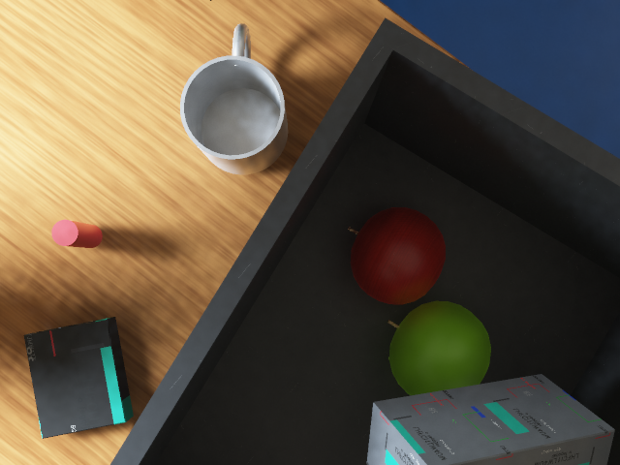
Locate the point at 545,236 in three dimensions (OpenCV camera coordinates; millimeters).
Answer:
(204, 4, 635)

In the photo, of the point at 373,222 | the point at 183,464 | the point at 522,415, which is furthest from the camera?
the point at 183,464

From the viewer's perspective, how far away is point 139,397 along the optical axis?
631 mm

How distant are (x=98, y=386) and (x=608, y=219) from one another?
0.414m

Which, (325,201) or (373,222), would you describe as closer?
(373,222)

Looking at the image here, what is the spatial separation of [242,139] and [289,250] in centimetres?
10.4

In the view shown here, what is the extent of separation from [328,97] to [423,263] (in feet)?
0.591

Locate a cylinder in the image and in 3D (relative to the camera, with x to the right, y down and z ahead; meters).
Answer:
[77,234], at (-0.181, 0.002, 0.570)

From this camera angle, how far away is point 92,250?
0.637 metres

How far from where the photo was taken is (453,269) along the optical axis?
0.633 meters

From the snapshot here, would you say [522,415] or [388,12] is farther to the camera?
[388,12]

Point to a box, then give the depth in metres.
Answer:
(78,377), 0.604 metres

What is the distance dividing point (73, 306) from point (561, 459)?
1.348 ft

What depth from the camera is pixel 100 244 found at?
63.7 centimetres

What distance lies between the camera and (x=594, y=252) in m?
0.600

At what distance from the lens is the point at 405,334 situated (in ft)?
1.868

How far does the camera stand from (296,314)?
63.1cm

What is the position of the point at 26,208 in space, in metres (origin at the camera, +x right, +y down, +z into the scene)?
(-0.247, -0.021, 0.638)

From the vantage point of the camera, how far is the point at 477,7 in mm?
1377
